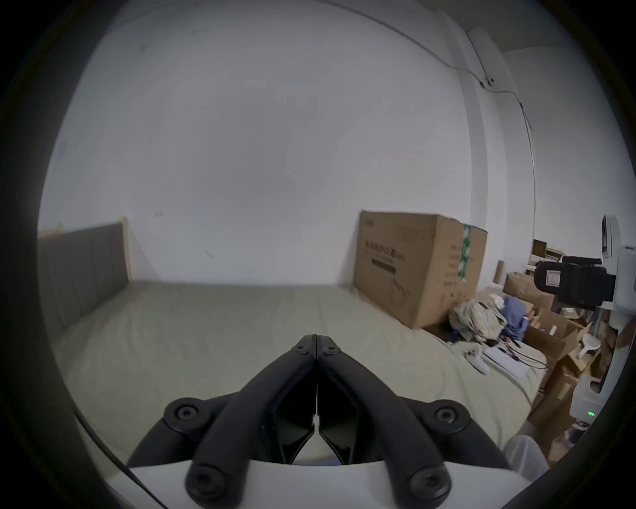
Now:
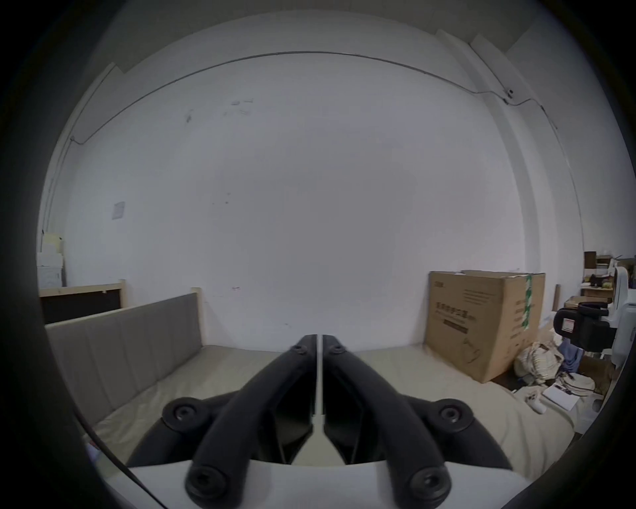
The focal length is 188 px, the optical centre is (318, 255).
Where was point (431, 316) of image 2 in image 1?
[360, 256]
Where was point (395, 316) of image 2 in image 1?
[321, 251]
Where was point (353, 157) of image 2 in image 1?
[297, 90]
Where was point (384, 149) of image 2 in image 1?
[332, 88]
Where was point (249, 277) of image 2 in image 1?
[173, 204]
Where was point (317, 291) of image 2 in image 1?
[240, 218]
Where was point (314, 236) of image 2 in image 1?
[242, 161]
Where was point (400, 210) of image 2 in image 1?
[336, 146]
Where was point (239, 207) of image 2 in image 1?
[173, 133]
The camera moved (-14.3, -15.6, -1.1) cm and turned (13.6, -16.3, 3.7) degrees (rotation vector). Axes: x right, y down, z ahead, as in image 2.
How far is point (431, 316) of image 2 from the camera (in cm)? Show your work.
Match in image 1: (360, 256)
Lens distortion: too large to triangulate
Depth ≈ 109.4 cm
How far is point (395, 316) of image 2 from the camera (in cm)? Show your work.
Match in image 1: (321, 251)
Lens distortion: too large to triangulate
Depth ≈ 114.5 cm
